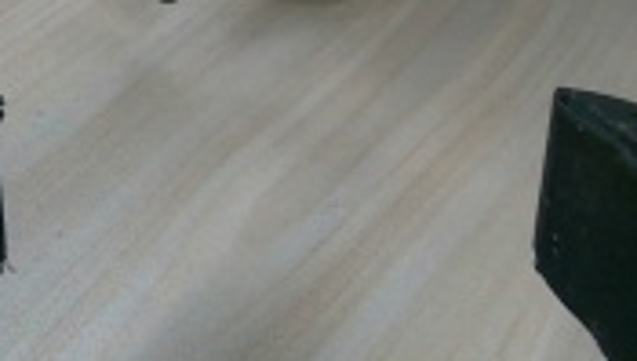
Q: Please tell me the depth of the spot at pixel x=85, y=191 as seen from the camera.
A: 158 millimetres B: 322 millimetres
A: A
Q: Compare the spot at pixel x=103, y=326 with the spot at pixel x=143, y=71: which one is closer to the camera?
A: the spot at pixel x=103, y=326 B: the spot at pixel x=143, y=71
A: A
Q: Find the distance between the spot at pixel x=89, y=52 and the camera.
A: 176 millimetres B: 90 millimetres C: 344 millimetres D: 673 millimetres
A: A
